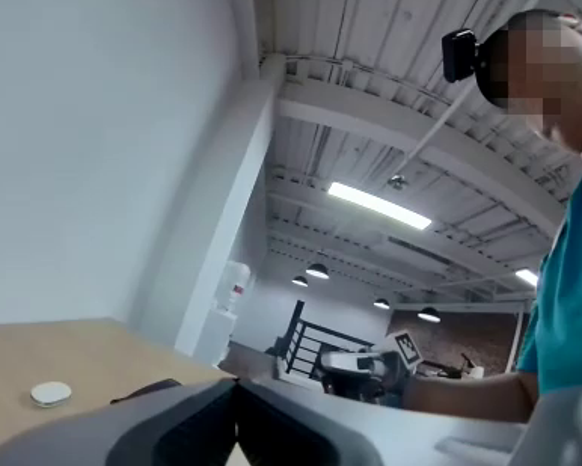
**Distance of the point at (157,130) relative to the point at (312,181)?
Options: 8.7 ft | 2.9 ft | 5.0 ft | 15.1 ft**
8.7 ft

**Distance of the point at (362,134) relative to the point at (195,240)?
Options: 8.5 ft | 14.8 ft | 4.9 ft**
4.9 ft

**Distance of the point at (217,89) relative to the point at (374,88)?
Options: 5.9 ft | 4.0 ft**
4.0 ft

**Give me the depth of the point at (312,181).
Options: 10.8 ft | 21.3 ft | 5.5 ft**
10.8 ft

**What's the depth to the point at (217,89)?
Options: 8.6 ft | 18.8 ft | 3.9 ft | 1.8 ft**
3.9 ft

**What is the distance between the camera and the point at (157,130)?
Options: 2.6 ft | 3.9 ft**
2.6 ft

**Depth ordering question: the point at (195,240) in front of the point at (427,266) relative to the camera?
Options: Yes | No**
Yes

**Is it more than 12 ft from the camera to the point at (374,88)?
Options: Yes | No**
No

